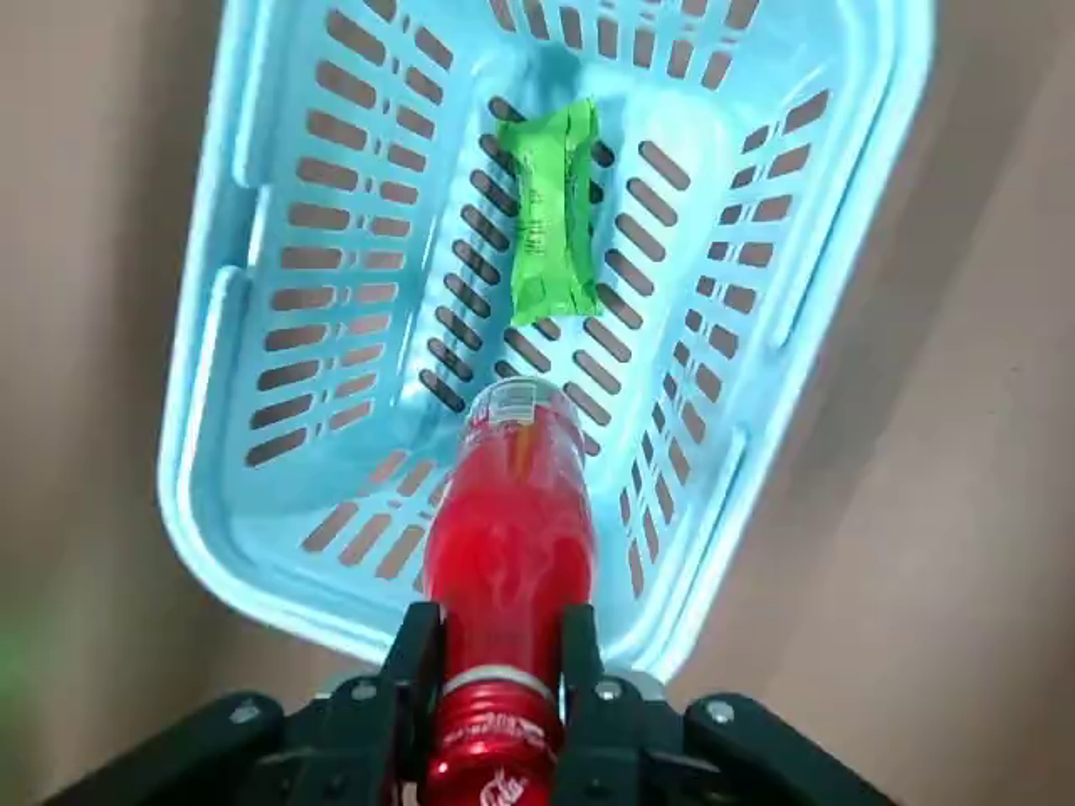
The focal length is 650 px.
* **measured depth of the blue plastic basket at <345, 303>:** 35cm
